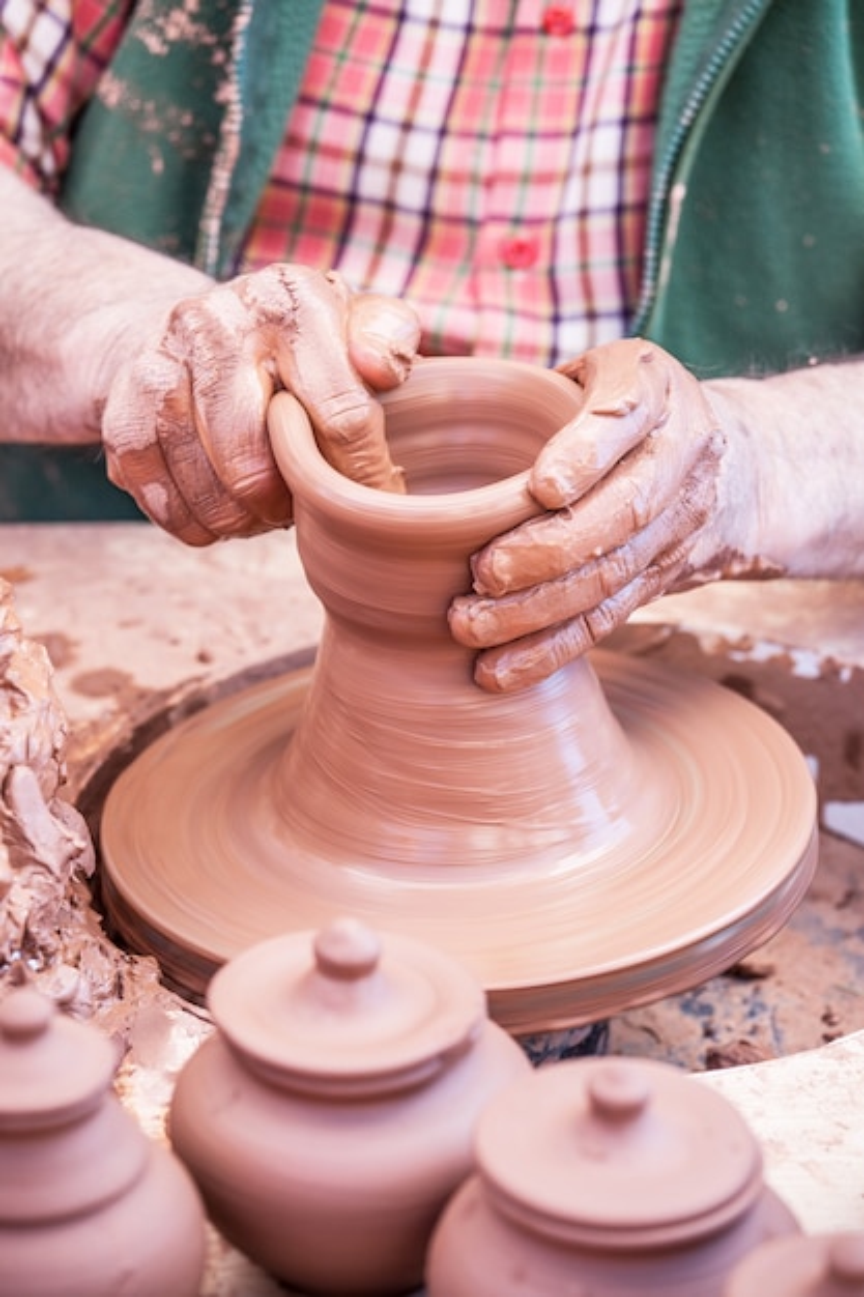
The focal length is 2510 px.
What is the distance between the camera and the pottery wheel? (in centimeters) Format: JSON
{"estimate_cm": 100.3}
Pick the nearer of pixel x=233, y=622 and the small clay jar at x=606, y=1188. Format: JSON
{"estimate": "small clay jar at x=606, y=1188"}
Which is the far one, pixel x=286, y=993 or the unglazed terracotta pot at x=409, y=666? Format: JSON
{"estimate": "unglazed terracotta pot at x=409, y=666"}
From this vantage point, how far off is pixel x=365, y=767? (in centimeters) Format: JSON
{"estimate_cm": 103.4}
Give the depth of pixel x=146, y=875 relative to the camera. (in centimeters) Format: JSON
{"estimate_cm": 104.5}
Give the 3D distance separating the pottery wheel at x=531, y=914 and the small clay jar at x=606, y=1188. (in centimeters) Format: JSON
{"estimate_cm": 28.6}
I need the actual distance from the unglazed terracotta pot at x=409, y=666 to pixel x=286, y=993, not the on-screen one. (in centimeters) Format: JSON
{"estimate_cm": 25.7}
